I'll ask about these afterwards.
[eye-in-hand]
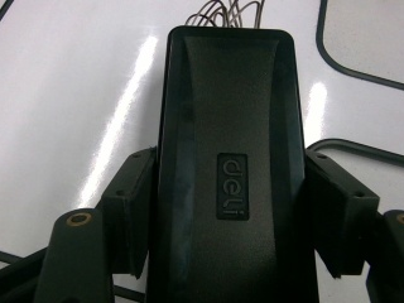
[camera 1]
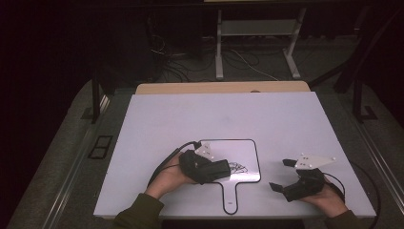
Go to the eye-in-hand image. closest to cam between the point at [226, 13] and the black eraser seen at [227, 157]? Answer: black eraser seen at [227, 157]
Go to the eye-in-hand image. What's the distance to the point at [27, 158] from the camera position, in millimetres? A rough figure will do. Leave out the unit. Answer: 118
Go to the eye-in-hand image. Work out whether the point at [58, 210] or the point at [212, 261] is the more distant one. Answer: point at [58, 210]
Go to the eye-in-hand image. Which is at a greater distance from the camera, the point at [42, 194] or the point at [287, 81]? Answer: point at [42, 194]
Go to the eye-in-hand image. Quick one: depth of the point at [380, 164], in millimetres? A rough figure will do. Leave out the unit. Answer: 124
